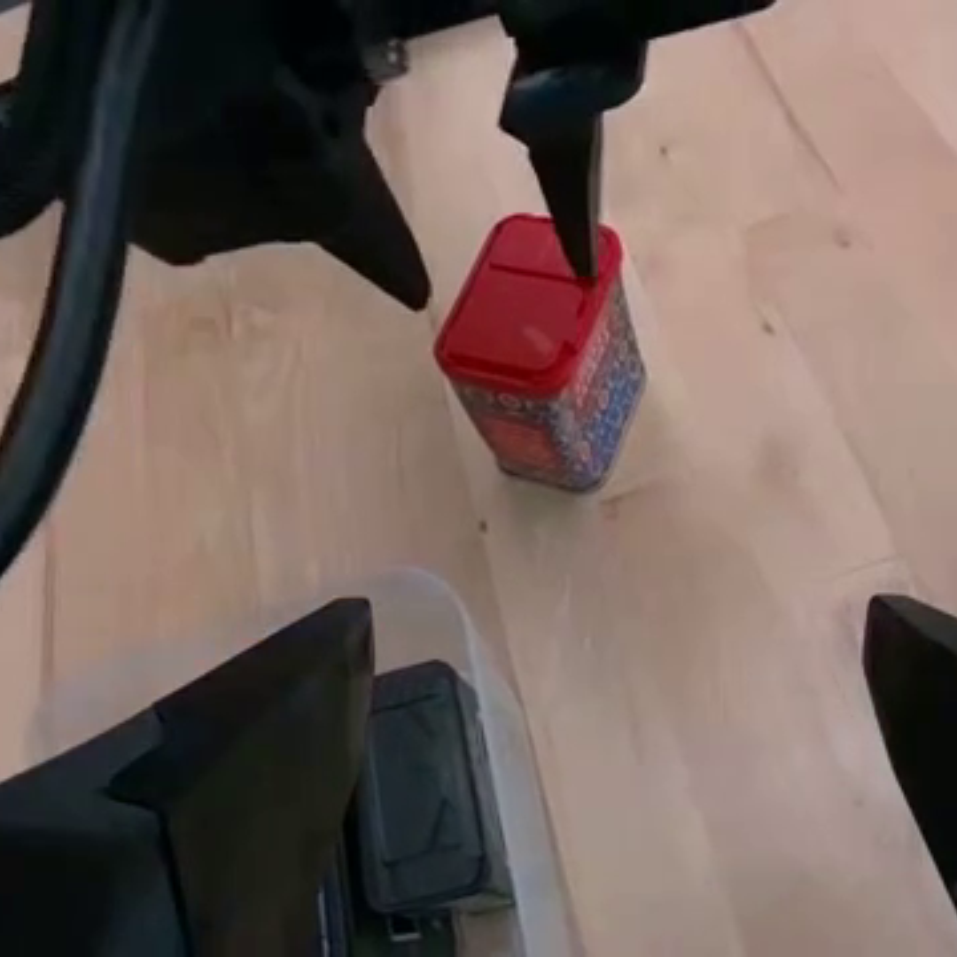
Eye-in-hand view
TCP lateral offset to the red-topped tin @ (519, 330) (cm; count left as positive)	2
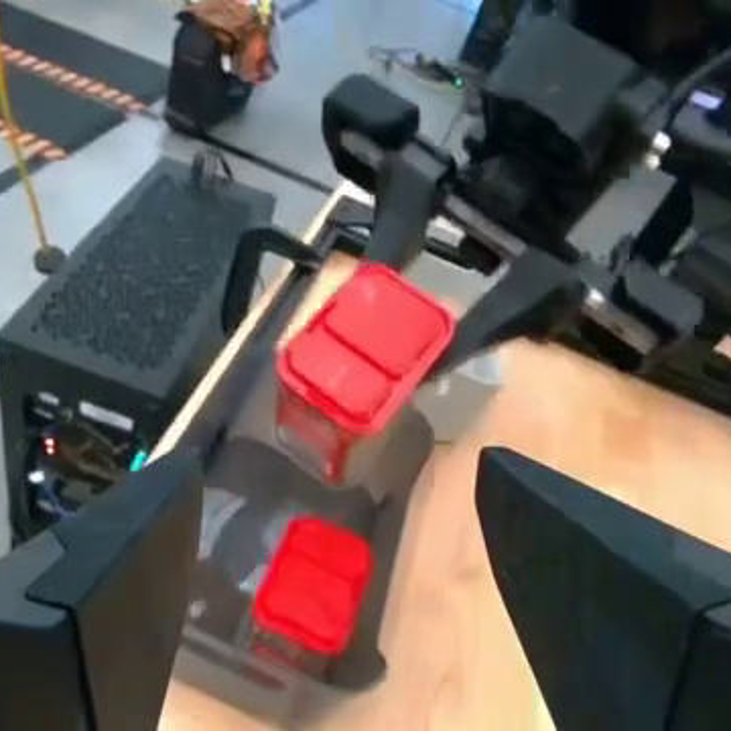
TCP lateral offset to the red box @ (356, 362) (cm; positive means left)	-2
